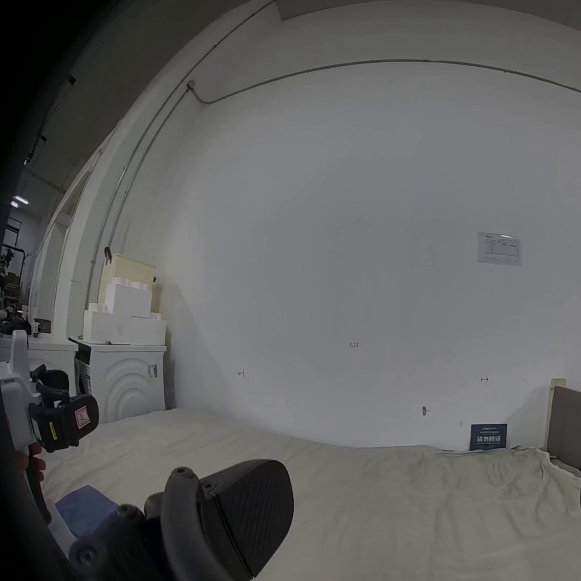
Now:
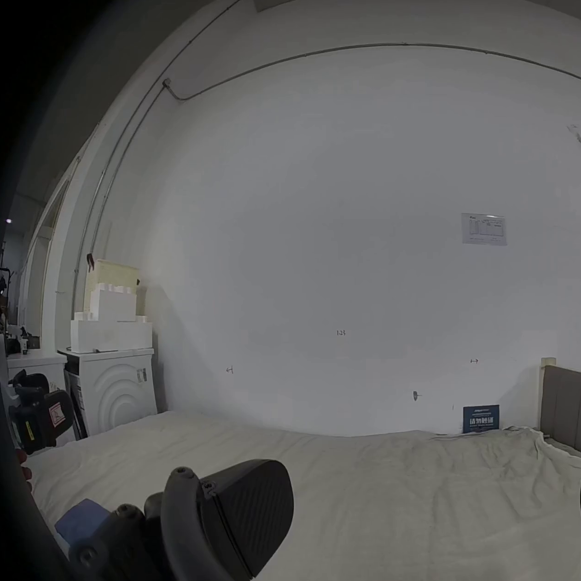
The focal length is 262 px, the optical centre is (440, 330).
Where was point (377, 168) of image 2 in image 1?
[396, 184]
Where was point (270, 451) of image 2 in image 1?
[275, 455]
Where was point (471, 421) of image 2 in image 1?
[479, 439]
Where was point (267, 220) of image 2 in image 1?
[286, 229]
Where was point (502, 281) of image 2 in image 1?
[515, 301]
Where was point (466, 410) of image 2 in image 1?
[474, 427]
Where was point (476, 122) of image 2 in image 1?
[494, 141]
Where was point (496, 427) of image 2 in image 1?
[503, 445]
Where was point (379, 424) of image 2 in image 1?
[386, 437]
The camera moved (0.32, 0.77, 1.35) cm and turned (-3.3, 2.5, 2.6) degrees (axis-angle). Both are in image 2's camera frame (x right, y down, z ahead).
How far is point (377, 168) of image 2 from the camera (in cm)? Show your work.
Match in image 1: (396, 184)
Lens distortion: too large to triangulate
Estimated depth ≈ 115.2 cm
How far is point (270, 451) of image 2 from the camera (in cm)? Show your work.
Match in image 1: (275, 455)
Lens distortion: too large to triangulate
Estimated depth ≈ 79.0 cm
